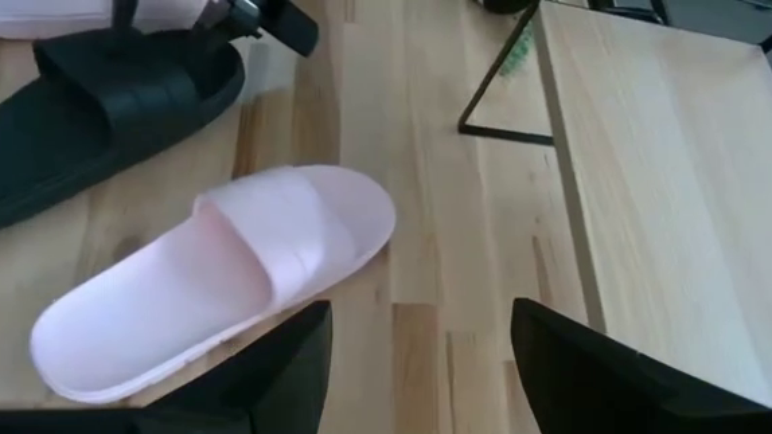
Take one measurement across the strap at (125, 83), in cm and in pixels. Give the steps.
True size ~ 9.9 cm
Opposite edges: (74, 35), (179, 133)
Size in pixels = sqrt((179 - 74)**2 + (133 - 35)**2) = 144 px
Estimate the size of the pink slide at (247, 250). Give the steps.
True size ~ 24.6 cm
Opposite edges: (36, 367), (375, 181)
Size in pixels = sqrt((375 - 36)**2 + (367 - 181)**2) = 387 px
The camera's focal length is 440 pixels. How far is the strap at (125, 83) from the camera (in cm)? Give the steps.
Depth = focal length * true size / size in pixels = 440 * 9.9 / 144 = 30.2 cm
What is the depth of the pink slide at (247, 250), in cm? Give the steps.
Depth = focal length * true size / size in pixels = 440 * 24.6 / 387 = 28.0 cm
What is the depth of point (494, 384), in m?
0.340
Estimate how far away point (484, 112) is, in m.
0.447
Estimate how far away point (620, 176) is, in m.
0.253
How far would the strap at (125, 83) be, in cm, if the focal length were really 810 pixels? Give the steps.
Depth = focal length * true size / size in pixels = 810 * 9.9 / 144 = 55.7 cm
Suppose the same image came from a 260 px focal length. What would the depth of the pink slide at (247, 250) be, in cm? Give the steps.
Depth = focal length * true size / size in pixels = 260 * 24.6 / 387 = 16.5 cm
